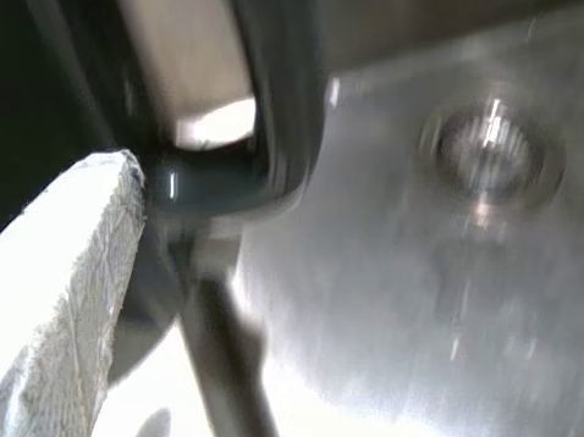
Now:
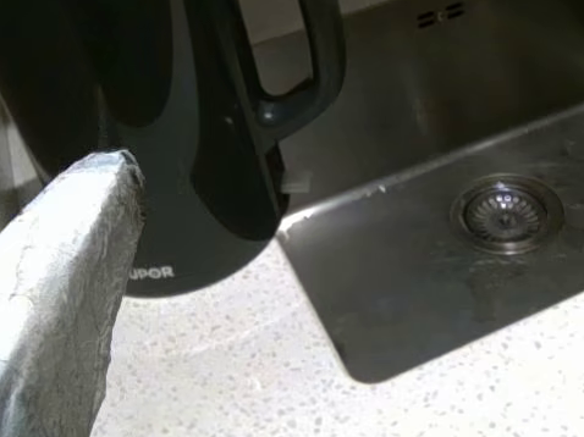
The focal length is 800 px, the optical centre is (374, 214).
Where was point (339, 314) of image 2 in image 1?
[263, 286]
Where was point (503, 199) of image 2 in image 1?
[491, 131]
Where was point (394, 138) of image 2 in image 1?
[359, 34]
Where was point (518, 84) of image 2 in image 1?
out of view
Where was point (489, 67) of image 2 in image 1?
out of view
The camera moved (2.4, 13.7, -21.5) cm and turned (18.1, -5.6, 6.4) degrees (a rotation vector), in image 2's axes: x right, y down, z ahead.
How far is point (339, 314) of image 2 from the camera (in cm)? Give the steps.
Match in image 1: (263, 286)
Lens distortion: small
Corrected for the turn = (263, 286) rotated by (-18.1, 5.6, -6.4) degrees = (361, 564)
Shift in y = 564 - 314 = 250 px
Pixels from centre = 564 - 214 = 350 px
Depth = (focal length · move down - pixels from centre · move ahead) / shift = (800 · 13.7 - 350 · (-21.5)) / 250 = (10960 - (-7525)) / 250 = 18485 / 250 = 73.9 cm
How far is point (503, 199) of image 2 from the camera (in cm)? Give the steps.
Match in image 1: (491, 131)
Lens distortion: small
Corrected for the turn = (491, 131) rotated by (-18.1, 5.6, -6.4) degrees = (579, 369)
Shift in y = 369 - 199 = 170 px
Pixels from centre = 369 - 214 = 155 px
Depth = (focal length · move down - pixels from centre · move ahead) / shift = (800 · 13.7 - 155 · (-21.5)) / 170 = (10960 - (-3332.5)) / 170 = 14292.5 / 170 = 84.1 cm
